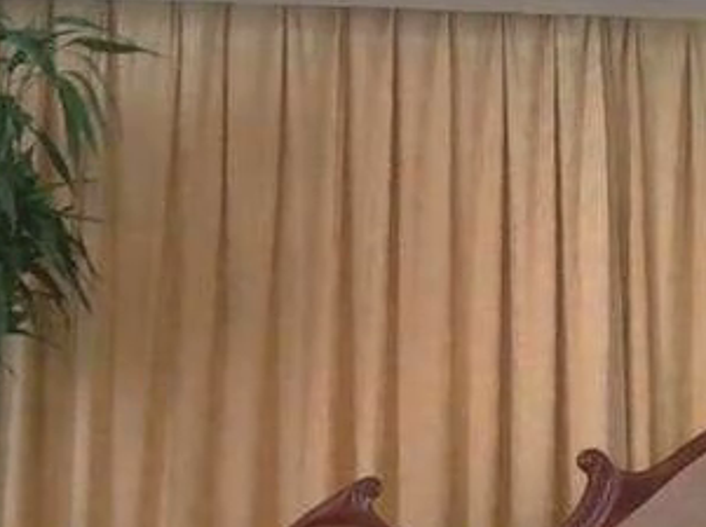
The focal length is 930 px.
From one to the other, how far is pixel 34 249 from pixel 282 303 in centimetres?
79.4

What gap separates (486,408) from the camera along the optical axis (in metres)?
2.749

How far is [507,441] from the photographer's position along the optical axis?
2.745 meters

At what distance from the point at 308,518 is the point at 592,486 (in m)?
0.701

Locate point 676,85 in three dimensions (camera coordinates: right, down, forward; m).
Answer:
(1.029, -0.561, 2.975)

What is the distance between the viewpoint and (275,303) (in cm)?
282.7

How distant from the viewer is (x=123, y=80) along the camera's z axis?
2.957 metres

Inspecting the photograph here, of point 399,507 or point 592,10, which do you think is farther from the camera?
point 592,10

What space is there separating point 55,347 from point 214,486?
63.6cm

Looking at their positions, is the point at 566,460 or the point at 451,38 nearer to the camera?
the point at 566,460

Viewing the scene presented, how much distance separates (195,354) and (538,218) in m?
1.120

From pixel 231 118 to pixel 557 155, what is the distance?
101.3 centimetres

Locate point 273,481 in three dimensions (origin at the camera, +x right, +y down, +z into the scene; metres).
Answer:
(-0.239, 0.657, 2.734)

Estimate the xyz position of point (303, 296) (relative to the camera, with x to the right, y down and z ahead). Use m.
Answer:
(-0.147, 0.104, 2.827)

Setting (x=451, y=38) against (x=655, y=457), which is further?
(x=451, y=38)

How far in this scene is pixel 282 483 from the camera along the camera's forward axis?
273.7 cm

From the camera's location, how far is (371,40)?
9.812 ft

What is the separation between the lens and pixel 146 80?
2.959 m

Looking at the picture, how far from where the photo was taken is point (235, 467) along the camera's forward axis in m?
2.729

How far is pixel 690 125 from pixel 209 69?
5.010 feet

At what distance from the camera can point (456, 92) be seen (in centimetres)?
296.3
